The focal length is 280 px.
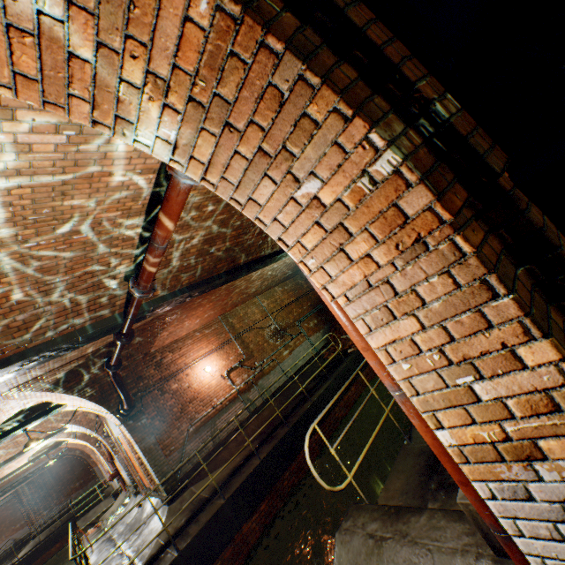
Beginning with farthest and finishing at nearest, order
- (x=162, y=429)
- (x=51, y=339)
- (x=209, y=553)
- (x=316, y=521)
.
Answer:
(x=162, y=429) → (x=316, y=521) → (x=209, y=553) → (x=51, y=339)

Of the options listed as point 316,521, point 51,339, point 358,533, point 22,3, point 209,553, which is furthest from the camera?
point 316,521

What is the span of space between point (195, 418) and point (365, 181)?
10118mm

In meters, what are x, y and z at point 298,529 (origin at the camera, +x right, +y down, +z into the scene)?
(0.42, 6.39, 7.32)

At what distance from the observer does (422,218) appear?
1.08 metres

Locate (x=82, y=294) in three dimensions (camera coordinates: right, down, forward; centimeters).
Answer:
(-295, 18, 417)

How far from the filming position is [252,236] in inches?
258

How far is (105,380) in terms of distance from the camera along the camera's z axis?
7.80 m

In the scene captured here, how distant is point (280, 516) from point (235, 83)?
349 inches

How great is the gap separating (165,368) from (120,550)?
517 cm

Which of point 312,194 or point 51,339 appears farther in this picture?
point 51,339

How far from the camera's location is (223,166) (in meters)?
1.33

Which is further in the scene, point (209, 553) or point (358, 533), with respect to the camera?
point (209, 553)

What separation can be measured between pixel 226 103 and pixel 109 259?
12.1 ft

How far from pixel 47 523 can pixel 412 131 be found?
33.1m

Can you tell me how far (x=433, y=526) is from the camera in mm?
2561

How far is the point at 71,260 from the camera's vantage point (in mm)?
3588

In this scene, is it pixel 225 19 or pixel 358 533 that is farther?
pixel 358 533

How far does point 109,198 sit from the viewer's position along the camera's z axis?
3.12m

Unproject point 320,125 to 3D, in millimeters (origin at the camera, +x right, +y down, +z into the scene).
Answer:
(148, -605, 1091)

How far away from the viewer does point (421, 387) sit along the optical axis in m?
1.36

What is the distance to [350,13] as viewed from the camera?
109 cm

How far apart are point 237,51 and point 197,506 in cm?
921
